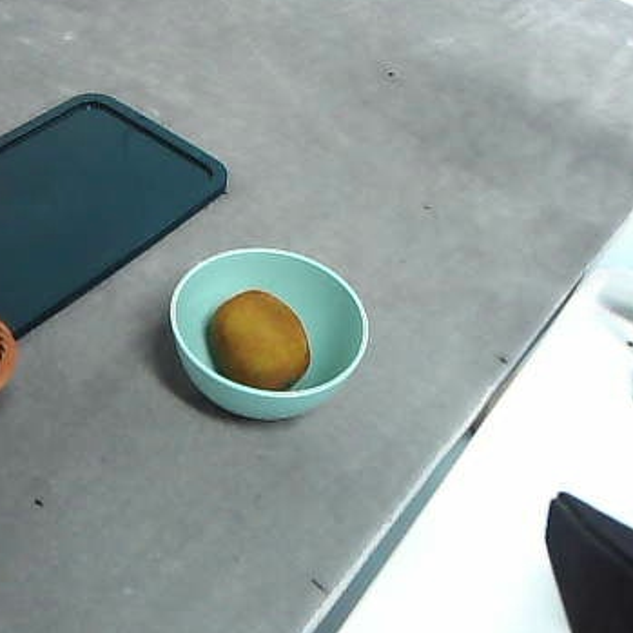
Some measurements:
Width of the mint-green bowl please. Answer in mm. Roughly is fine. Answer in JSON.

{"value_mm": 118}

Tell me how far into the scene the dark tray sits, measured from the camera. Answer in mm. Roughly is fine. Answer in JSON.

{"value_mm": 598}

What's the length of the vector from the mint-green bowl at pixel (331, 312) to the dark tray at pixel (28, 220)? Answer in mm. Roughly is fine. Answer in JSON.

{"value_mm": 234}

